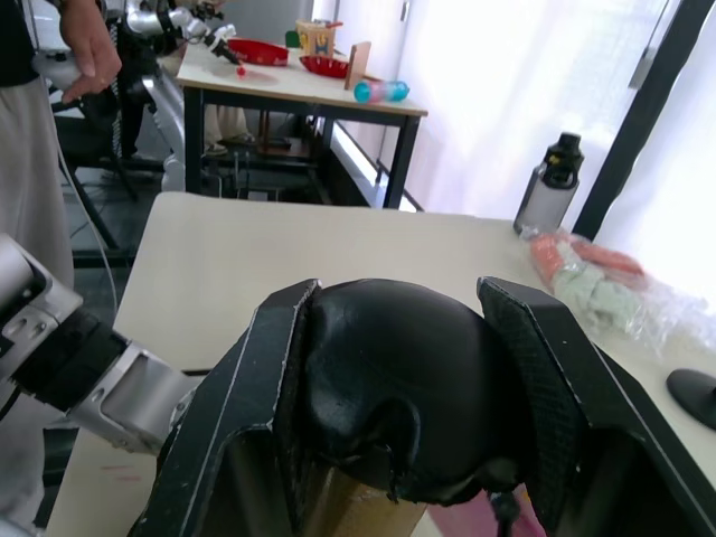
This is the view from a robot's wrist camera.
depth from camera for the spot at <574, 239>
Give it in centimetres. 71.2 cm.
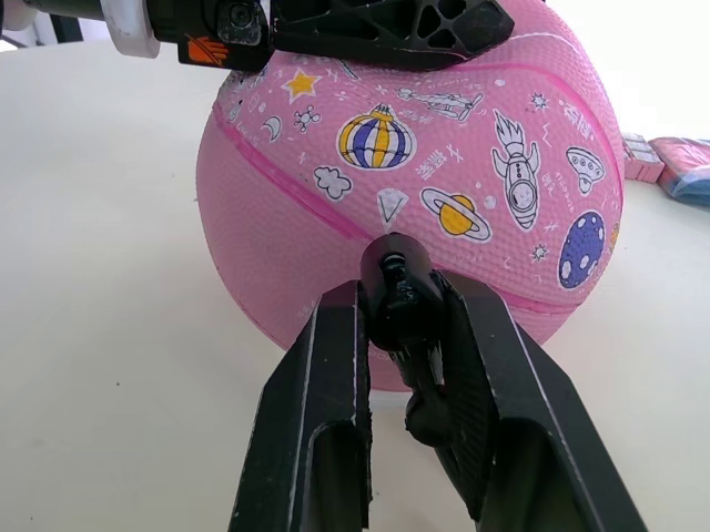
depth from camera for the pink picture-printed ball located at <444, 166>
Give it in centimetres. 11.5 cm.
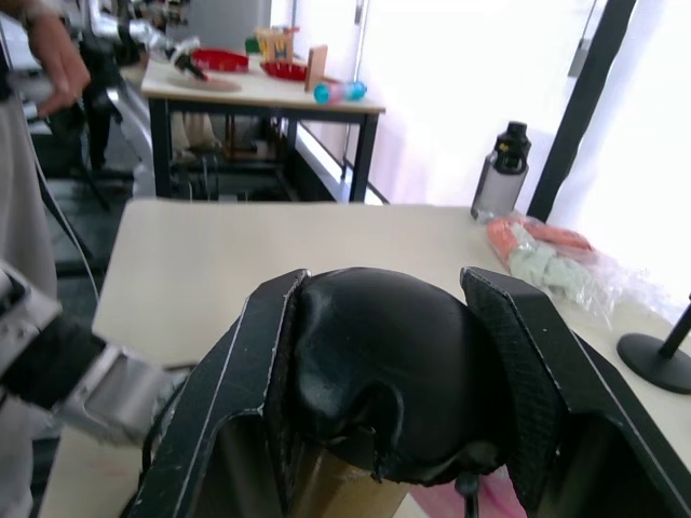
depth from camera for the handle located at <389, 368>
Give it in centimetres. 6.5 cm.
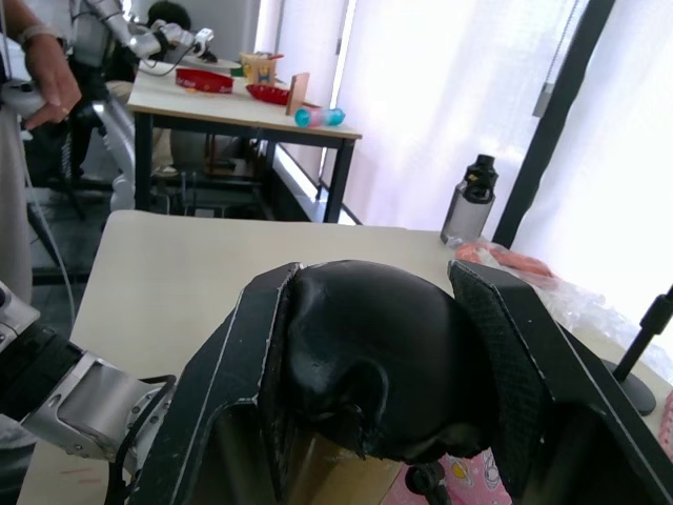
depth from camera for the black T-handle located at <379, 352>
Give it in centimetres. 6.7 cm.
